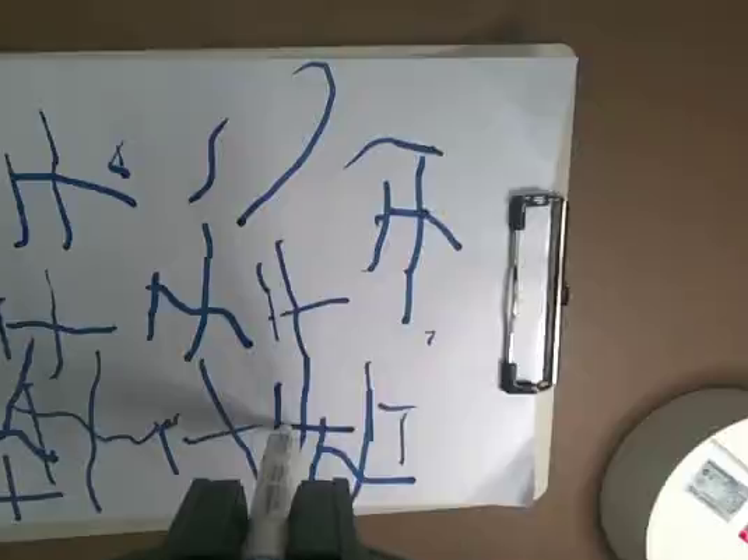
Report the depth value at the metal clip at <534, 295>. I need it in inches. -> 10.1 in
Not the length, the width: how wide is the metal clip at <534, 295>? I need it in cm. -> 3.1 cm
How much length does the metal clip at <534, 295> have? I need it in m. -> 0.097 m
